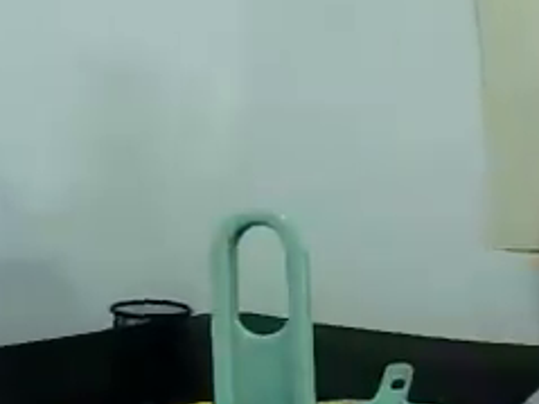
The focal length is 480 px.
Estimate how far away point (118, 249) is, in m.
0.762
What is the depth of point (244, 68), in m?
0.993
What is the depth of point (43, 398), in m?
0.410
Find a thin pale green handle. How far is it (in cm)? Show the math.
Pixel: (264, 391)
Opposite edges: (216, 375), (313, 371)
Apparent span = √((313 − 216)² + (375 − 371)²) = 97 px
Real span ≈ 2.1 cm
Distance from the camera = focal length × real span ÷ apparent span = 480 × 2.1 ÷ 97 = 10.4 cm
